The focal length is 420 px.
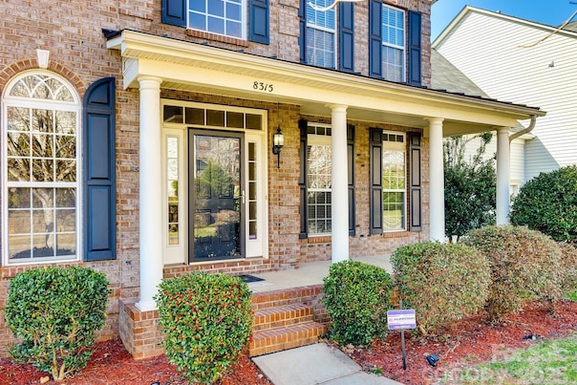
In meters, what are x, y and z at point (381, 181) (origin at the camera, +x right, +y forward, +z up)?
(1.97, 8.98, 0.22)

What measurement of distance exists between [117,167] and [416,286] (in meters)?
3.98

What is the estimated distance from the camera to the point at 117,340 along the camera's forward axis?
520 cm

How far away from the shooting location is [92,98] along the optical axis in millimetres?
5235

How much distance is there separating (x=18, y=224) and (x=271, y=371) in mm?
3370

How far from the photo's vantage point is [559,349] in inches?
197

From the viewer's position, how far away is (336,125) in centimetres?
647

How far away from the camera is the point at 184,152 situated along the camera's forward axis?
20.5 feet

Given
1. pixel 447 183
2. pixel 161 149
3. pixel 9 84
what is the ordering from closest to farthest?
pixel 9 84
pixel 161 149
pixel 447 183

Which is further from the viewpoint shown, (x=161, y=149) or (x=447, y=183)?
(x=447, y=183)

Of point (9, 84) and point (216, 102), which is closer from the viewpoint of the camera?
point (9, 84)

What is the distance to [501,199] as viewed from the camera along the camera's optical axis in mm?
8680

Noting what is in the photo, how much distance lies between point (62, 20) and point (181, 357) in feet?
13.8

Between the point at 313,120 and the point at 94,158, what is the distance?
430 cm

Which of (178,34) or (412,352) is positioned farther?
(178,34)

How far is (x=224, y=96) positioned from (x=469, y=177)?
7491mm

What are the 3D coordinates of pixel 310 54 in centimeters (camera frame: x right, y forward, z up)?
(42, 796, 258)

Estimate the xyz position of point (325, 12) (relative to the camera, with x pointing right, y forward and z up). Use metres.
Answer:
(0.70, 8.10, 3.42)

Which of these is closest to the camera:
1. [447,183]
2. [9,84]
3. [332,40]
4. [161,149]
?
[9,84]

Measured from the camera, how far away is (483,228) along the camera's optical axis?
629 cm

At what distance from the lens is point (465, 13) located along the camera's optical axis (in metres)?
17.1

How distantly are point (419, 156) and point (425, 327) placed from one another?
523 centimetres

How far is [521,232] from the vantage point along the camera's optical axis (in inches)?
238
